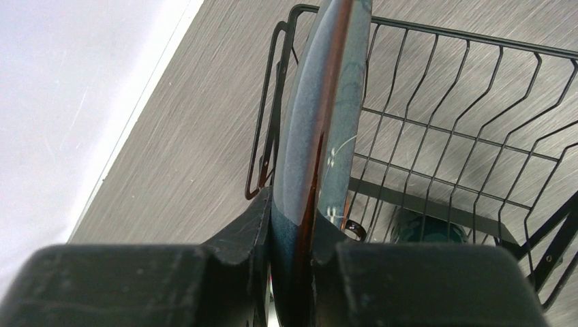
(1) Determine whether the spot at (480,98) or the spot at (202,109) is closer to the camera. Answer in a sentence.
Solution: The spot at (480,98) is the nearer one.
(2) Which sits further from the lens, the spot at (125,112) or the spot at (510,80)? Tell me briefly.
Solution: Farther: the spot at (125,112)
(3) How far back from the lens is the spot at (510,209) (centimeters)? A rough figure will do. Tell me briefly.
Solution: 35cm from the camera.
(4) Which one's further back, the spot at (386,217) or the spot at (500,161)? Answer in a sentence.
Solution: The spot at (386,217) is farther.
